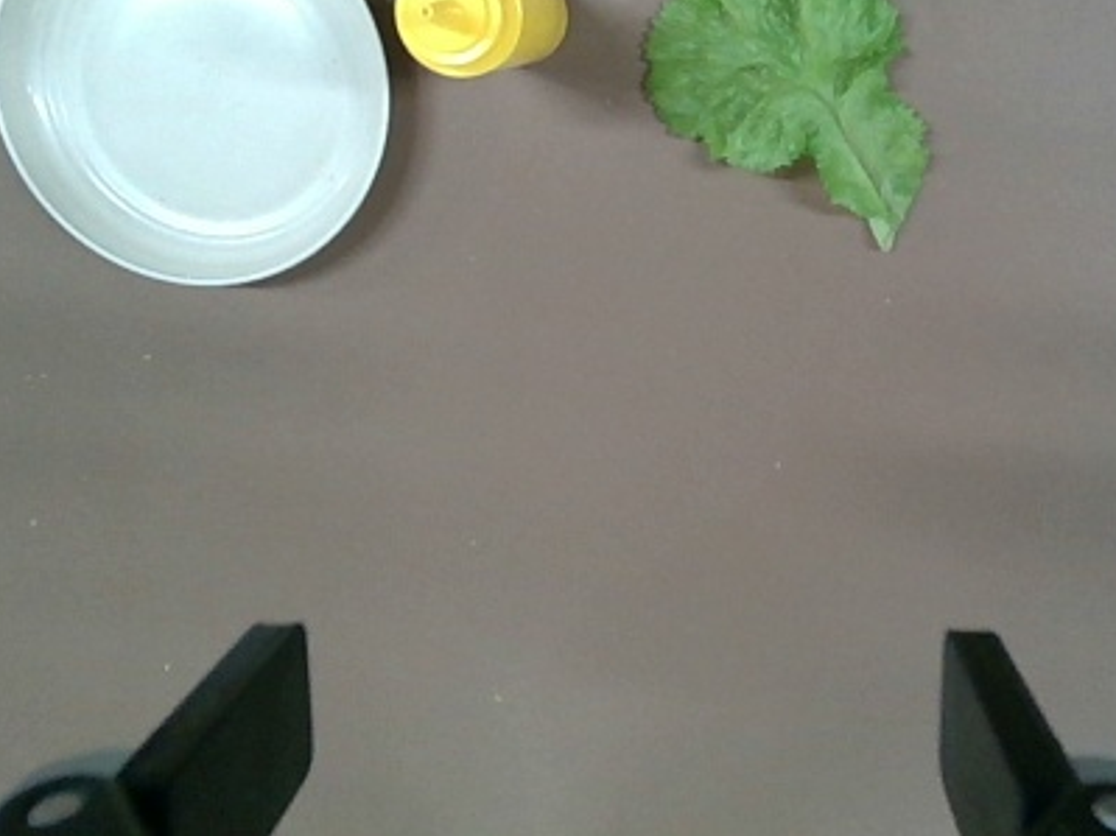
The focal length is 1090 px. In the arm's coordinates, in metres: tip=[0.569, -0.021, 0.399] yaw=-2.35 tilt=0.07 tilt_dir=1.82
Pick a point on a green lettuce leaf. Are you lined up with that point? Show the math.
Green lettuce leaf: at (770, 46)
Going straight down, the gripper lands at: (706, 240)
Gap right in the image ≈ 0.032 m
Gap up in the image ≈ 0.098 m
Image right, in the arm's axes = (cos(yaw), sin(yaw)) = (cos(-2.35), sin(-2.35)) = (-0.703, -0.711)
Image up, in the arm's axes = (-sin(yaw), cos(yaw)) = (0.711, -0.703)
Move = gap right × image right + gap up × image up = 0.032 × (-0.703, -0.711) + 0.098 × (0.711, -0.703) = (0.047, -0.092) m
Target = tip + move = (0.569, -0.021) + (0.047, -0.092) = (0.616, -0.113) m
Length of the move = √(0.047² + (-0.092)²) = 0.103 m
Lined up (within 0.02 m)? 0.103 ≥ 0.02, so no
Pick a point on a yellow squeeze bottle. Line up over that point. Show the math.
Yellow squeeze bottle: at (471, 12)
Going straight down, the gripper lands at: (706, 240)
Gap right in the image ≈ -0.079 m
Gap up in the image ≈ 0.108 m
Image right, in the arm's axes = (cos(yaw), sin(yaw)) = (cos(-2.35), sin(-2.35)) = (-0.703, -0.711)
Image up, in the arm's axes = (-sin(yaw), cos(yaw)) = (0.711, -0.703)
Move = gap right × image right + gap up × image up = -0.079 × (-0.703, -0.711) + 0.108 × (0.711, -0.703) = (0.132, -0.020) m
Target = tip + move = (0.569, -0.021) + (0.132, -0.020) = (0.701, -0.041) m
Length of the move = √(0.132² + (-0.020)²) = 0.134 m
Lined up to begin with (within 0.02 m)? 0.134 ≥ 0.02, so no
